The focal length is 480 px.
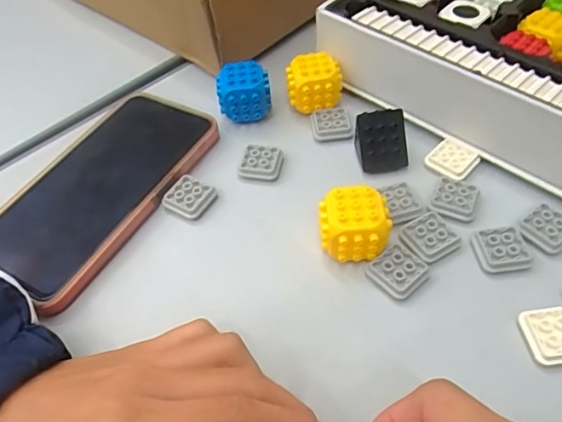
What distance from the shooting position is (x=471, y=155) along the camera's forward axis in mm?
312

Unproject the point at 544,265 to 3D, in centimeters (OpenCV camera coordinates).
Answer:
(14.4, 3.0, 26.4)

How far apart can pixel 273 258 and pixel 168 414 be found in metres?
0.122

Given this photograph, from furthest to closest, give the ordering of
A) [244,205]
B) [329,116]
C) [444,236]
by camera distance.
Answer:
1. [329,116]
2. [244,205]
3. [444,236]

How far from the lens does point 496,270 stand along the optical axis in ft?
0.861

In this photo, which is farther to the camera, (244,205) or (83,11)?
(83,11)

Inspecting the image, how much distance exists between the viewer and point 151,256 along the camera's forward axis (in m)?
0.291

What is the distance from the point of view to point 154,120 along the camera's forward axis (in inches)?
13.71

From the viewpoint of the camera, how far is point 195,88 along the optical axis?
16.05 inches

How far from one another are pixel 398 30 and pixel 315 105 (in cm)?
7.4

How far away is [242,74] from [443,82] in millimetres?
134

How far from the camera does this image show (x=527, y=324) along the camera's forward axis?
24.0 cm

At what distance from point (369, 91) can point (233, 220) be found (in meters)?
0.138

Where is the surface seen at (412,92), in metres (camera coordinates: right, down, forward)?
(0.089, -0.080, 0.326)

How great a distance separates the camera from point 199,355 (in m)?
0.211

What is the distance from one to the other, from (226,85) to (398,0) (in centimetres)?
14.2

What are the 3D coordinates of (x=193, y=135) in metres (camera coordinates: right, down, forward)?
(-0.060, -0.052, 0.332)

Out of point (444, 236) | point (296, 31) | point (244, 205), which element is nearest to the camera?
point (444, 236)

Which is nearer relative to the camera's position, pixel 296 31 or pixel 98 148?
pixel 98 148

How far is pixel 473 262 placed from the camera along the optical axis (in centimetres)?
26.9

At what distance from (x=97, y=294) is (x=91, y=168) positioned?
9.3cm

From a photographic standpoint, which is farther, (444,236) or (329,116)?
(329,116)

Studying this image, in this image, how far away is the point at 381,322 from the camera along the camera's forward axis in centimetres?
25.2
